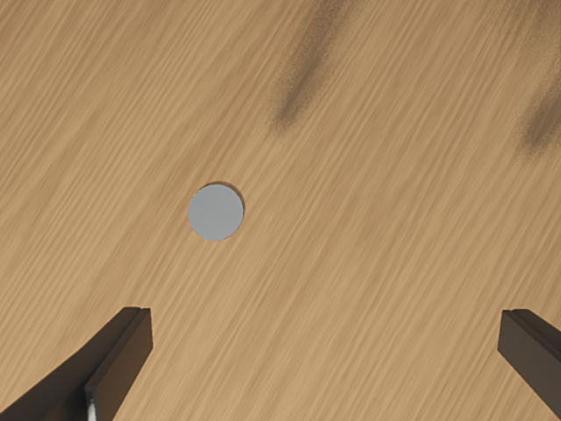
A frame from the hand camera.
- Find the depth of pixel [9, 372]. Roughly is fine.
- Around 18 cm
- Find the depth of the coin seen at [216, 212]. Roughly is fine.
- Around 18 cm
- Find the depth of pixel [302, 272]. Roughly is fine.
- Around 17 cm
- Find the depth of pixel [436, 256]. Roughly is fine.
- Around 17 cm
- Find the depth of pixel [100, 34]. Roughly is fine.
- Around 20 cm
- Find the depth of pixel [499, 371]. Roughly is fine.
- Around 16 cm
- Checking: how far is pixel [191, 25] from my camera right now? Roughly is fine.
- Around 20 cm
